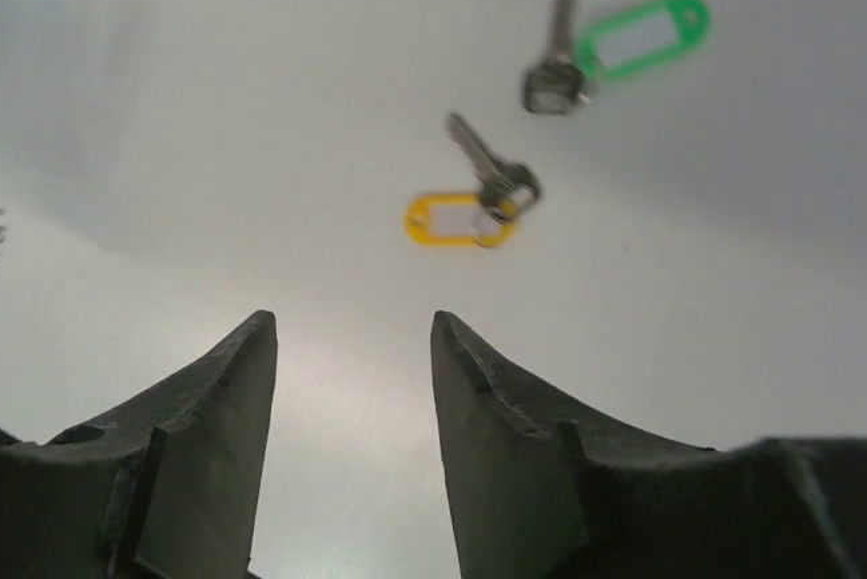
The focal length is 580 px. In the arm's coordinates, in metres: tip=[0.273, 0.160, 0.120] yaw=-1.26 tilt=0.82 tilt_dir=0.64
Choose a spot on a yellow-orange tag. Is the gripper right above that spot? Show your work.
Yellow-orange tag: pixel (446, 218)
Spot straight below the gripper: (437, 266)
Offset right in the image ~ 0.004 m
Offset up in the image ~ 0.022 m
Image right, in the arm's axes = (cos(yaw), sin(yaw)) = (cos(-1.26), sin(-1.26)) = (0.306, -0.952)
Image up, in the arm's axes = (-sin(yaw), cos(yaw)) = (0.952, 0.306)
Move = offset right * image right + offset up * image up = 0.004 * (0.306, -0.952) + 0.022 * (0.952, 0.306) = (0.022, 0.003) m
Target = tip + move = (0.273, 0.160) + (0.022, 0.003) = (0.295, 0.163) m
Length of the move = sqrt(0.022**2 + 0.003**2) = 0.022 m
Lined up (within 0.02 m)? 0.022 >= 0.02, so no
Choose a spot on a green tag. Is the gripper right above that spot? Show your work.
Green tag: pixel (647, 34)
Spot straight below the gripper: (437, 266)
Offset right in the image ~ 0.081 m
Offset up in the image ~ 0.094 m
Image right, in the arm's axes = (cos(yaw), sin(yaw)) = (cos(-1.26), sin(-1.26)) = (0.306, -0.952)
Image up, in the arm's axes = (-sin(yaw), cos(yaw)) = (0.952, 0.306)
Move = offset right * image right + offset up * image up = 0.081 * (0.306, -0.952) + 0.094 * (0.952, 0.306) = (0.114, -0.048) m
Target = tip + move = (0.273, 0.160) + (0.114, -0.048) = (0.387, 0.112) m
Length of the move = sqrt(0.114**2 + (-0.048)**2) = 0.124 m
Lined up (within 0.02 m)? 0.124 >= 0.02, so no
